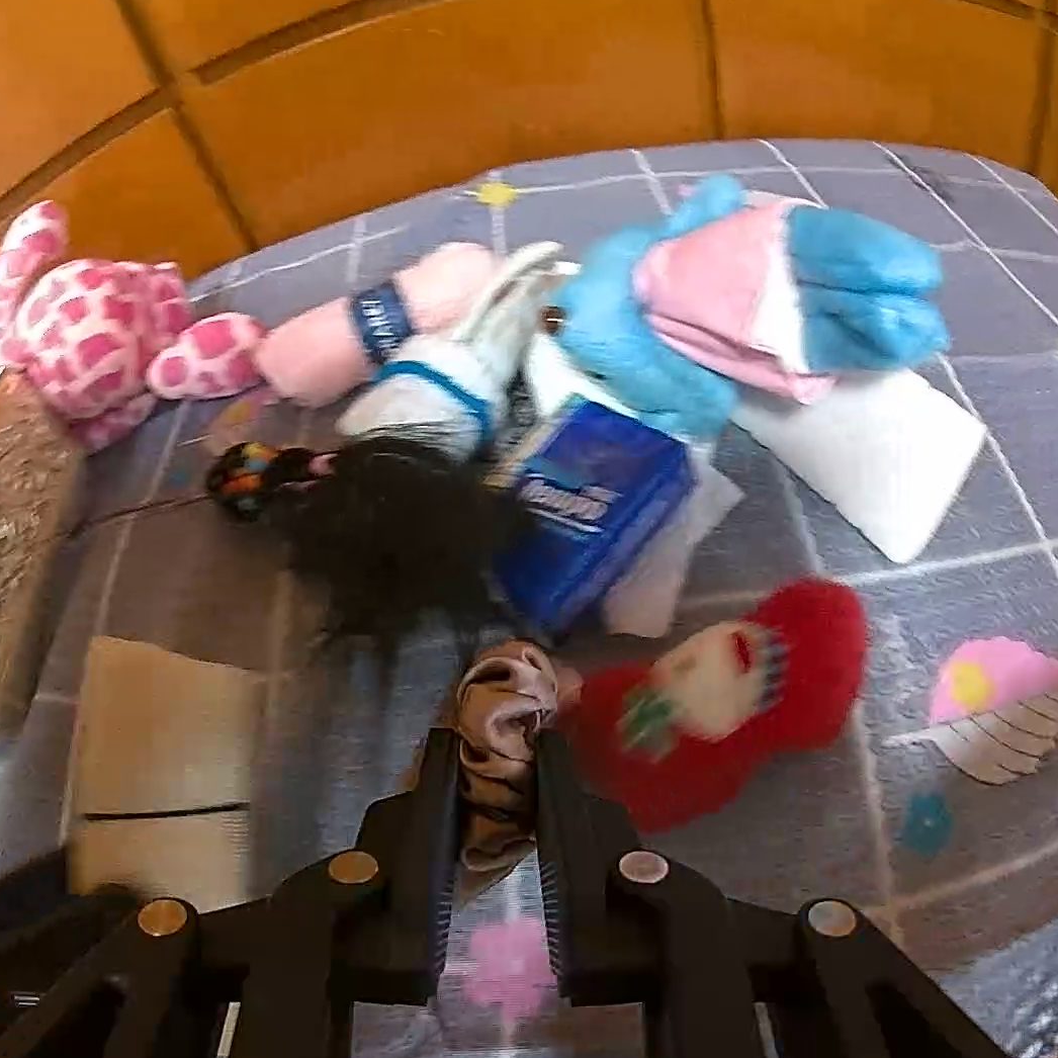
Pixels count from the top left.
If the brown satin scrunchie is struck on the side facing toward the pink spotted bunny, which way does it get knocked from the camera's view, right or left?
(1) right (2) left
1

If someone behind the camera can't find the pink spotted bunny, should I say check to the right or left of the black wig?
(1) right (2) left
2

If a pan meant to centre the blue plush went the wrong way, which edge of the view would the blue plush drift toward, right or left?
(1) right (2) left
1

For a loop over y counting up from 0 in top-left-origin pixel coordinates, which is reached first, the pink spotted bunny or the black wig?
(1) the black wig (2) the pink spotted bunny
2

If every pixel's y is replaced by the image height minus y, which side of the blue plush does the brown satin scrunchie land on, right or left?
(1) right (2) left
2

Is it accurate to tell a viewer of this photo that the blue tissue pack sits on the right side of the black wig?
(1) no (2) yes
2

